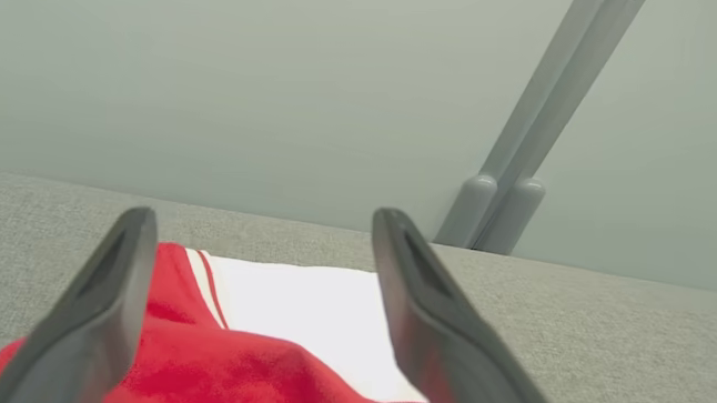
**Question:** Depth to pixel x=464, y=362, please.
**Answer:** Roughly 3.2 in

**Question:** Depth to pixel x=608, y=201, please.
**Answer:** Roughly 23.9 in

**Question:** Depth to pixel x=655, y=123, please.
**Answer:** Roughly 21.7 in

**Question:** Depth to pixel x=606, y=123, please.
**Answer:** Roughly 21.4 in

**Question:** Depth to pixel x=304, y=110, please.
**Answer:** Roughly 19.5 in

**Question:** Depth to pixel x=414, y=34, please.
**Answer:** Roughly 18.1 in

